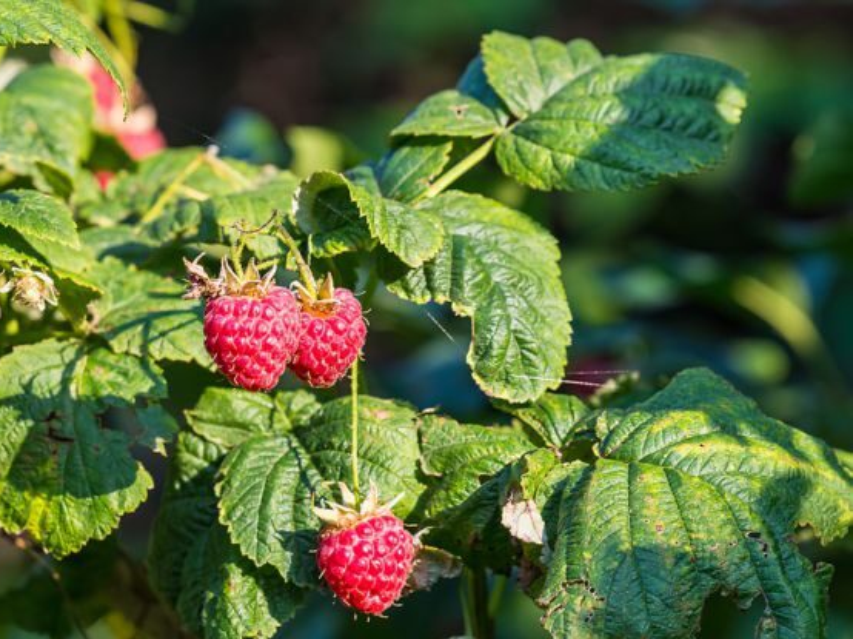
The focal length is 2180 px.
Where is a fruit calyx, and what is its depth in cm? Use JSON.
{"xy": [227, 281], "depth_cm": 46.1}
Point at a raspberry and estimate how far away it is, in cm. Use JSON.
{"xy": [247, 325], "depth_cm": 44.7}
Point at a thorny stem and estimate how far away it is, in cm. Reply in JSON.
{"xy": [354, 427], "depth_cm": 45.9}
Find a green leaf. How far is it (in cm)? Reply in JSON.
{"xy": [610, 114], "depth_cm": 51.8}
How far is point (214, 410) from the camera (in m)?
0.490
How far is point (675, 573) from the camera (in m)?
0.442
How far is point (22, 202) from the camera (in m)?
0.469
